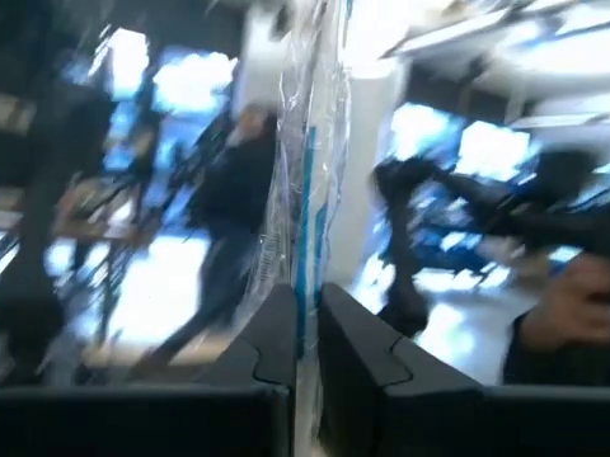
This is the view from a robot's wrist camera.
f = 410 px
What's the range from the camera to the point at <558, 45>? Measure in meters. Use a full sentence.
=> The estimated depth of the point at <558, 45> from the camera is 3.97 m.
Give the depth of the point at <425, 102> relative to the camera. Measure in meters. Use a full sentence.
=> The photo places the point at <425, 102> at a depth of 4.40 m.
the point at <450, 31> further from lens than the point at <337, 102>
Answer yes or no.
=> Yes
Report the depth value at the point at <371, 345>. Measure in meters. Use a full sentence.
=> The camera sees the point at <371, 345> at a depth of 0.07 m.
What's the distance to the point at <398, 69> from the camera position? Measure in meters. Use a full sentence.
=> The point at <398, 69> appears at a camera distance of 4.21 m.
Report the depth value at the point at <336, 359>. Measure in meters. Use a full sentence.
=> From the viewpoint of this photo, the point at <336, 359> is 0.08 m away.
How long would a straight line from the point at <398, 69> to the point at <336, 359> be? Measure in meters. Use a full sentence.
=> The distance of the point at <398, 69> from the point at <336, 359> is about 4.53 m.
